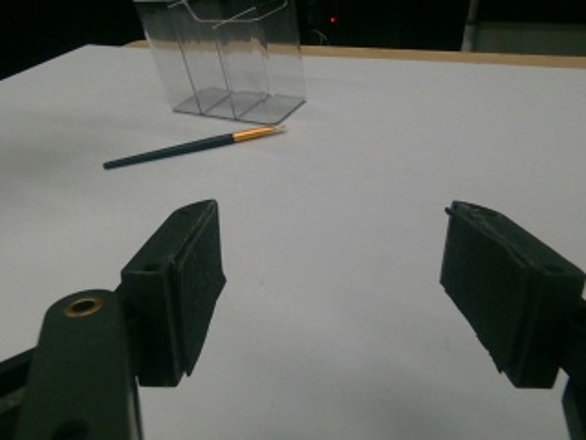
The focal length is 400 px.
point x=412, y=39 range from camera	64.2 inches
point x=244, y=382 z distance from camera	6.4 inches
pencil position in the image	x=193, y=145
